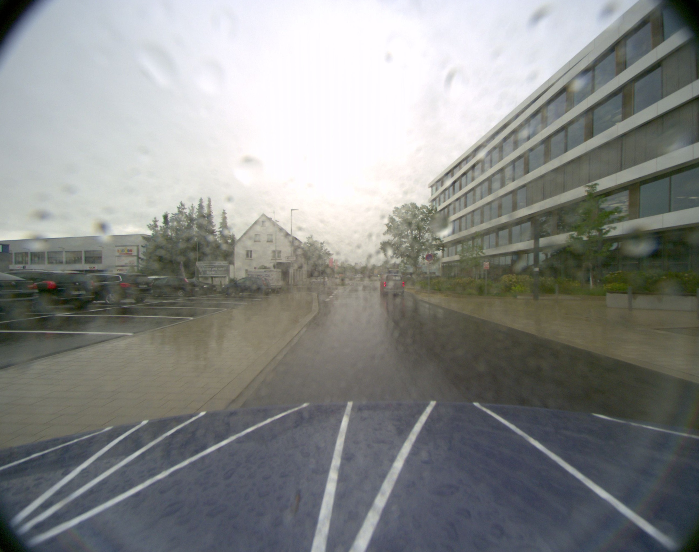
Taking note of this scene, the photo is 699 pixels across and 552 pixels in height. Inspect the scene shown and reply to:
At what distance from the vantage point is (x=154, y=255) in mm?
42857

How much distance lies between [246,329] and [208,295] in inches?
562

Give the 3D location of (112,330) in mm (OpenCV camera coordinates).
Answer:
(-6931, 1506, 7142)

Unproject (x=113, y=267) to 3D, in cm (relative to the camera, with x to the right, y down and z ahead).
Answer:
(-5266, -250, 5450)

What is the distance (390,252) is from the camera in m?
40.2

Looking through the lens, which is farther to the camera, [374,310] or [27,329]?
[374,310]

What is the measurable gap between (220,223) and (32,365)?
1685 inches

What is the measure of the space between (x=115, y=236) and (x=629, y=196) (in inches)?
3262

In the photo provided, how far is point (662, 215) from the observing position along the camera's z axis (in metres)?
18.8

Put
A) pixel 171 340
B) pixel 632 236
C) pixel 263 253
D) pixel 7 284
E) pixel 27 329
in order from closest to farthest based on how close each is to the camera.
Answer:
pixel 171 340 → pixel 27 329 → pixel 7 284 → pixel 632 236 → pixel 263 253

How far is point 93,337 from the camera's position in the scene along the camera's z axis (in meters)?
6.42

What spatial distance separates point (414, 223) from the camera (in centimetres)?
3937

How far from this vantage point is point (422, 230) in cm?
4502

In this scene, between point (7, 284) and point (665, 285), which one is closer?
point (7, 284)

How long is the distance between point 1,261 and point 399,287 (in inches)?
1794

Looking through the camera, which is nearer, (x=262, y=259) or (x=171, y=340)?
(x=171, y=340)

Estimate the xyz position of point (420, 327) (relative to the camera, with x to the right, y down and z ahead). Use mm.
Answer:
(2258, 1599, 8027)

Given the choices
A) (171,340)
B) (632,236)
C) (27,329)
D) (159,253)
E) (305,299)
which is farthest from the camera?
(159,253)

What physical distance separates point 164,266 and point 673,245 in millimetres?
91588

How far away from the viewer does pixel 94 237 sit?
5586 cm

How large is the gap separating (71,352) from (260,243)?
3701 cm

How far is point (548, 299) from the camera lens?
44.4 feet

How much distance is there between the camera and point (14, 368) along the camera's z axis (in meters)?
4.27
